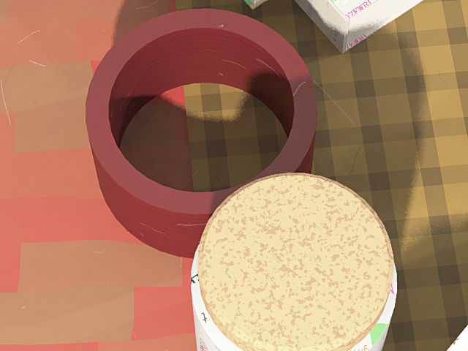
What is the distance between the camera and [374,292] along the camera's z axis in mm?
480

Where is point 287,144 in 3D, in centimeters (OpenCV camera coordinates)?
(2.1, -1.3, 56.6)

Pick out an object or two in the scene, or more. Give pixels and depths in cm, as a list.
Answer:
- jar [293, 270]: 48.3 cm

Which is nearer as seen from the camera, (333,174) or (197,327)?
(197,327)

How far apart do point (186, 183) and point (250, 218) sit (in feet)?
0.416

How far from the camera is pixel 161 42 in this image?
0.593 meters

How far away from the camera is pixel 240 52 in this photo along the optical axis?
601mm

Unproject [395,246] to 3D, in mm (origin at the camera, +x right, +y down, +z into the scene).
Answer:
(69, 30, 599)

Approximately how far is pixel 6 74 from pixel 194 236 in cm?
13.0

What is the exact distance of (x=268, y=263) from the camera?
0.485 meters

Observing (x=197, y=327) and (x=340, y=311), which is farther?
(x=197, y=327)

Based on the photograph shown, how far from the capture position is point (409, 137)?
0.621 metres

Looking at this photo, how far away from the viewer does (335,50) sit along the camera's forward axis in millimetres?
640

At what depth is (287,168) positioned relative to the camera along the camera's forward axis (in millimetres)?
562

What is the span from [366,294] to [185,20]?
0.167 metres

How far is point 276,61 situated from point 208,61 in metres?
0.042

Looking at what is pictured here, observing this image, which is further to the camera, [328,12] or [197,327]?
[328,12]

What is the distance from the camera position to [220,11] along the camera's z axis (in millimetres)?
593
